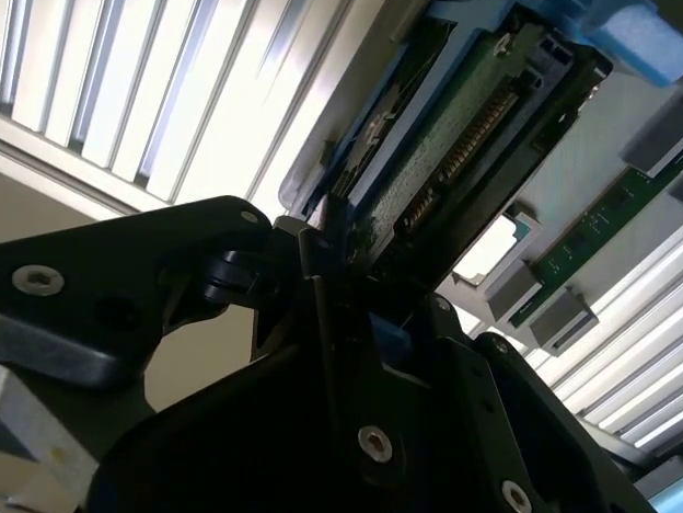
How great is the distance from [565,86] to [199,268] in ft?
0.284

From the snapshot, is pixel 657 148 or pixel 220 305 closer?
pixel 220 305

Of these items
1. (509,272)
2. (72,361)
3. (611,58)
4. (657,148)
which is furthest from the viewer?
(509,272)

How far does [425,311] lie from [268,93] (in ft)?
0.544

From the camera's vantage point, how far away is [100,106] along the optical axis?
24.5cm

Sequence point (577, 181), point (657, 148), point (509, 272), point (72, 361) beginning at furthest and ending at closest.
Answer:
point (509, 272)
point (577, 181)
point (657, 148)
point (72, 361)

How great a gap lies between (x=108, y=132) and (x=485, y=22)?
0.228m

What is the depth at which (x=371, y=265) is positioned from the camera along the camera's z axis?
114 mm

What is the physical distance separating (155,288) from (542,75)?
8.7cm

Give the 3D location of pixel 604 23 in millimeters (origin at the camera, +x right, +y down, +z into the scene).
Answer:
(48, -42, 78)

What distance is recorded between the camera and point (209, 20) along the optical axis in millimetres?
217

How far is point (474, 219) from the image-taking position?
0.103 meters

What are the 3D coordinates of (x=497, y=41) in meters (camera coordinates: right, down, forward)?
(0.036, -0.050, 0.098)

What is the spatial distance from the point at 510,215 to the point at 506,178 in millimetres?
160

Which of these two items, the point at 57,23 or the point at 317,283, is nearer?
the point at 317,283

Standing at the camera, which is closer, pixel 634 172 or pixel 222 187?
pixel 634 172

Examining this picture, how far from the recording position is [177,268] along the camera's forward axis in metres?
0.090

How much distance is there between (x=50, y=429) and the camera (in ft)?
0.199

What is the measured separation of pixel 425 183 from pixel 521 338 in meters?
0.217

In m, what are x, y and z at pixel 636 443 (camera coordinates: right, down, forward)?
(0.234, 0.148, 0.341)

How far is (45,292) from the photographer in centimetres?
6.7

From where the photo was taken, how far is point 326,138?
22.9cm

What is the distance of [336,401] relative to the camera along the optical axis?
69 mm
